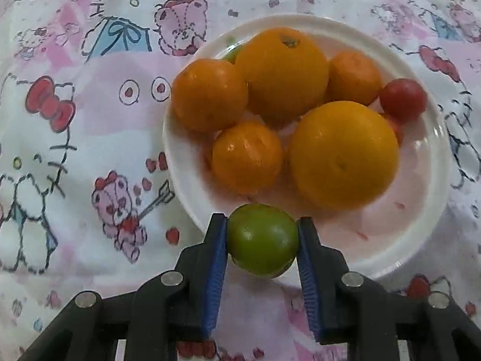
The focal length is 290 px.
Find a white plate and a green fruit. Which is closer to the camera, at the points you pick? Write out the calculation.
White plate: at (438, 151), depth ≈ 18.3 cm
Green fruit: at (262, 246), depth ≈ 10.4 cm
Comparison: 10.4 < 18.3
Closer: green fruit
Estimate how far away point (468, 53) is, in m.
0.242
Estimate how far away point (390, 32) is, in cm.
23.3
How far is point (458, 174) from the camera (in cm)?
19.5
